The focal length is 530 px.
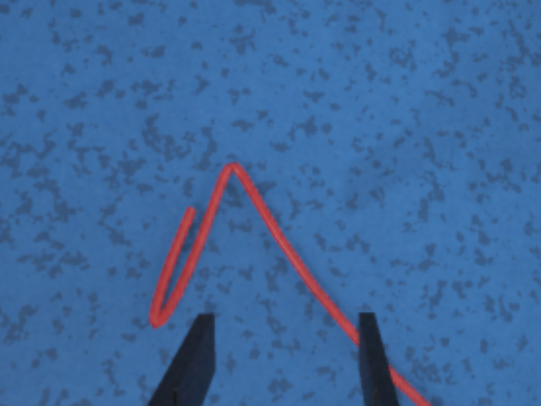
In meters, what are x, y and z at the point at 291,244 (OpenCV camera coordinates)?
(0.011, 0.020, 0.262)

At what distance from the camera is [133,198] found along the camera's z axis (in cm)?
25.6

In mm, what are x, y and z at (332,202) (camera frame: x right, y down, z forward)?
(32, -1, 266)

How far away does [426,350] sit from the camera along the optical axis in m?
0.26

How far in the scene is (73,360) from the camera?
0.810ft

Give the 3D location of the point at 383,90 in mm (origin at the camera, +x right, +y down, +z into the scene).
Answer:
(61, -60, 275)

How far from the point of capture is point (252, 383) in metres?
0.25

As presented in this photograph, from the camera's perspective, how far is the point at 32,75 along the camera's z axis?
257mm

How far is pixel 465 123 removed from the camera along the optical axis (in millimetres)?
279

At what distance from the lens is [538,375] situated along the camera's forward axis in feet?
0.88

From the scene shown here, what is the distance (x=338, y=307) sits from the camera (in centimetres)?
26.1

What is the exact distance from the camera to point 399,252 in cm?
26.7
